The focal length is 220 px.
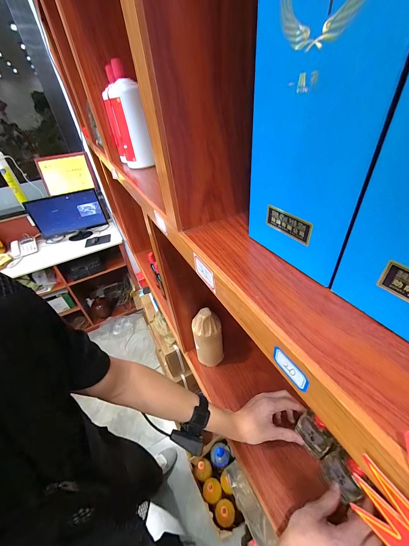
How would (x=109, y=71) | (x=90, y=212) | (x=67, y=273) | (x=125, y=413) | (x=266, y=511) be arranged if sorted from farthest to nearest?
(x=90, y=212) → (x=67, y=273) → (x=125, y=413) → (x=109, y=71) → (x=266, y=511)

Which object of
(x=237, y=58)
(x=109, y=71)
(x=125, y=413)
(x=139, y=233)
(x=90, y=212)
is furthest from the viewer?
(x=90, y=212)

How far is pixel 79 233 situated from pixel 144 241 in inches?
57.04

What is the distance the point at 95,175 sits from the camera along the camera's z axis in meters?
2.12

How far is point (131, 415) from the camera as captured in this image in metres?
1.56

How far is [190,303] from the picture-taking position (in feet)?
2.12

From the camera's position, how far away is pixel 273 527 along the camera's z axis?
40.5 centimetres

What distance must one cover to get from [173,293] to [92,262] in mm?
1592

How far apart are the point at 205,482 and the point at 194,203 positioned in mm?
1329

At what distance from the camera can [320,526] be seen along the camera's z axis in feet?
1.14

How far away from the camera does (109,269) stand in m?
2.01

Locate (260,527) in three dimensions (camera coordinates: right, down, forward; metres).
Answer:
(0.161, 0.731, 0.644)

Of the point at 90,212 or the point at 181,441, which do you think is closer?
the point at 181,441

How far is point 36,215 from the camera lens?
2.08 metres

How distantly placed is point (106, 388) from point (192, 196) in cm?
33.7

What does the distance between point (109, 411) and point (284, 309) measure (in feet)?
6.08

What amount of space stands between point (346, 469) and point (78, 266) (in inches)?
81.51

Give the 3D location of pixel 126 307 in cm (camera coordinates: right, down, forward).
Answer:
(-86.3, 38.1, 249.0)

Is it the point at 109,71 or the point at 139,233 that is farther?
the point at 139,233

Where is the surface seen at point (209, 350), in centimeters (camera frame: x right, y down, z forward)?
(1.3, 20.4, 59.2)

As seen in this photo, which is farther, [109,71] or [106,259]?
[106,259]

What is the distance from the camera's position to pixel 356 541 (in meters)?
0.33

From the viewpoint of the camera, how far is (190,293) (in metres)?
0.62
